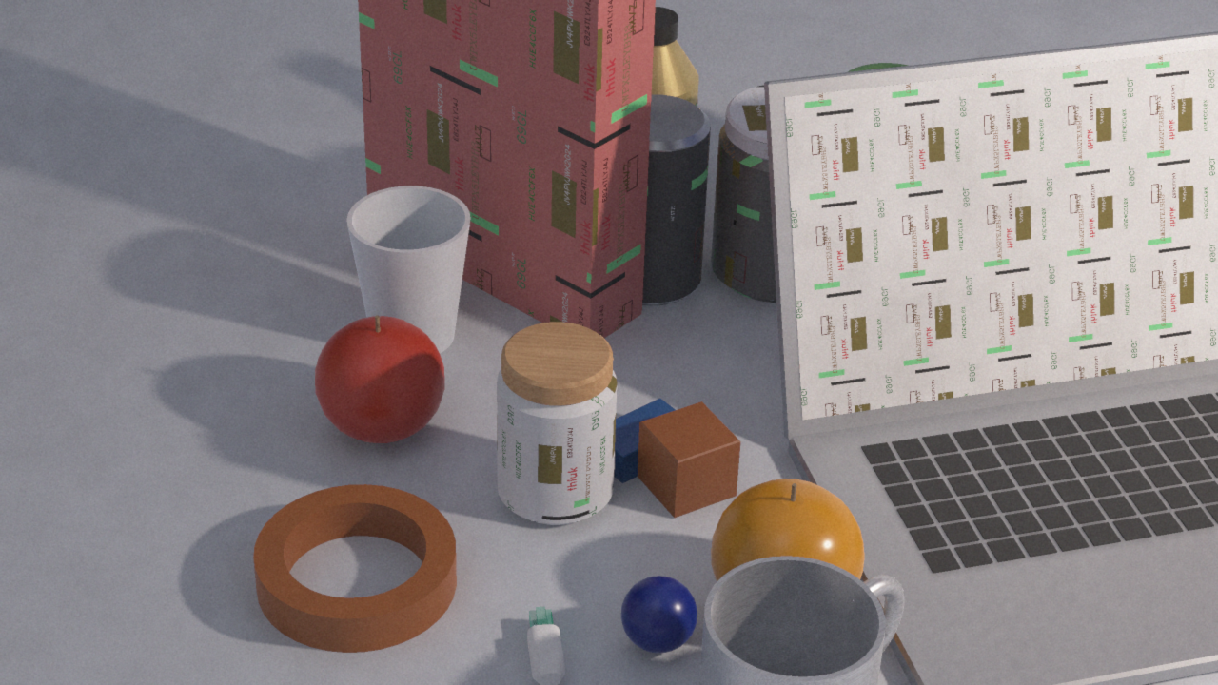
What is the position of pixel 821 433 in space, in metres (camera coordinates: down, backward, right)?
(0.053, -1.251, 0.124)

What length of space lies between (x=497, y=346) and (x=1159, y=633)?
44.1cm

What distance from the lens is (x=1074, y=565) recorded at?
3.816 ft

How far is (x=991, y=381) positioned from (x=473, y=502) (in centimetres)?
31.7

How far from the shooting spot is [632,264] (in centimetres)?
133.0

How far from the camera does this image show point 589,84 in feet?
4.022

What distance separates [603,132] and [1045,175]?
0.850 ft

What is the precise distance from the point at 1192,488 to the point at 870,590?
0.902ft

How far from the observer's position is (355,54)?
1.632 m

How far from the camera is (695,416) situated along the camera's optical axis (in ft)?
3.980

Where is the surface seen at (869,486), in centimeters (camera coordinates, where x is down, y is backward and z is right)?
(8.2, -121.3, 14.7)

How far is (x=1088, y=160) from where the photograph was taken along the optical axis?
1.255 metres

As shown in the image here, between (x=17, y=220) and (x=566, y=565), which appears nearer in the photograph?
(x=566, y=565)

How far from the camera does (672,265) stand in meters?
1.352

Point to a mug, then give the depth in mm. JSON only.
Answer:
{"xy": [797, 624], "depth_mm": 1079}

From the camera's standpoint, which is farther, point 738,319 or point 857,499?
point 738,319

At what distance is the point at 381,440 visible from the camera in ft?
4.035

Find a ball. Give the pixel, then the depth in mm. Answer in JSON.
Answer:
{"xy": [658, 614], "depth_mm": 1092}
